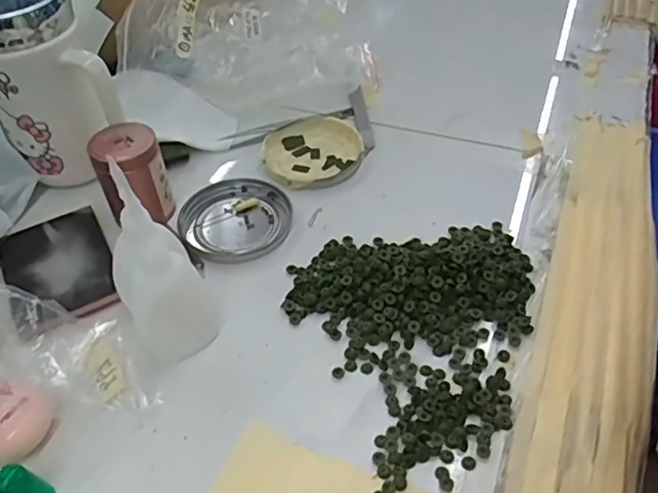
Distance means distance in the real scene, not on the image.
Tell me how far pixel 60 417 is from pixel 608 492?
28.0 cm

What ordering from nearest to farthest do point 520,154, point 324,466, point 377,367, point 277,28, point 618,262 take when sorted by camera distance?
point 324,466, point 377,367, point 618,262, point 520,154, point 277,28

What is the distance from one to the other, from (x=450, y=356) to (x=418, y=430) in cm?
5.3

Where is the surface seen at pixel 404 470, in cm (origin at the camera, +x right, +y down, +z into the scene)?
(3.8, 11.2, 30.3)

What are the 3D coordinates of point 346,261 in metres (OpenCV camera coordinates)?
(0.012, 0.010, 0.400)

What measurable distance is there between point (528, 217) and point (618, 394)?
0.14 m

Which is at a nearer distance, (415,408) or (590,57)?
(415,408)

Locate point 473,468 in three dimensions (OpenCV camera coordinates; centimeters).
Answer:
(7.3, 11.2, 30.4)

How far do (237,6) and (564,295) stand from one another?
0.37 metres

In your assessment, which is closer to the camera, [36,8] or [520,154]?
[36,8]

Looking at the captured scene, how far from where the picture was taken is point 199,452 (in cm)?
31.7

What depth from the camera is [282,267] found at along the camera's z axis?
1.323ft

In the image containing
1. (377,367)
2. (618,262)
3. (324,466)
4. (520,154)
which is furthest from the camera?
(520,154)

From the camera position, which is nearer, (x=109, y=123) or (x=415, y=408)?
(x=415, y=408)

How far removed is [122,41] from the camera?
504 millimetres

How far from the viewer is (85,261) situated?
0.41m

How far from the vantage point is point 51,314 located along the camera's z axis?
1.134ft

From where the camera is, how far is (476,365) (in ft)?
1.13

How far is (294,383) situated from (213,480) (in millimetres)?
67

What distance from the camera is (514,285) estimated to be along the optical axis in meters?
0.38

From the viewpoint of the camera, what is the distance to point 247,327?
368mm

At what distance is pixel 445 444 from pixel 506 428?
3.4cm

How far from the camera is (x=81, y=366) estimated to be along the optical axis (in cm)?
35.3
